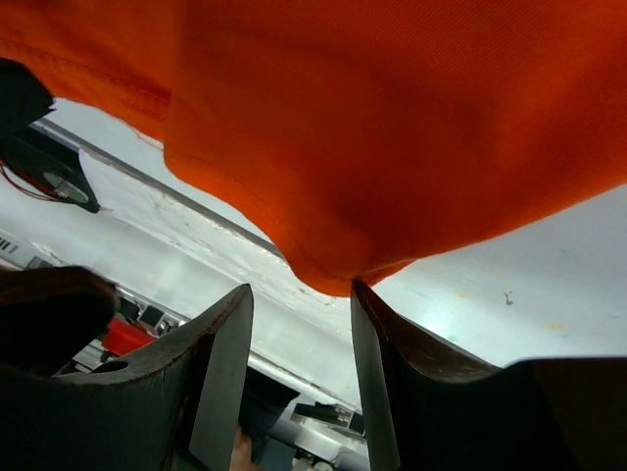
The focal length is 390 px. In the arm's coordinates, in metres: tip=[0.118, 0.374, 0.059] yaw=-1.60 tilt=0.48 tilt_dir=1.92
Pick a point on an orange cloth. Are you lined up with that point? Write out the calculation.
Orange cloth: at (388, 132)
Going straight down, the gripper lands at: (309, 275)
Error right in the picture ≈ 0.016 m
Error up in the picture ≈ 0.069 m
Picture right, in the arm's axes = (cos(yaw), sin(yaw)) = (cos(-1.60), sin(-1.60)) = (-0.029, -1.000)
Picture up, in the arm's axes = (-sin(yaw), cos(yaw)) = (1.000, -0.029)
Move = error right · picture right + error up · picture up = 0.016 · (-0.029, -1.000) + 0.069 · (1.000, -0.029) = (0.069, -0.018) m
Target = tip + move = (0.118, 0.374) + (0.069, -0.018) = (0.187, 0.356) m
Distance to move = √(0.069² + (-0.018)²) = 0.071 m
Lined up (within 0.02 m)? 0.071 ≥ 0.02, so no
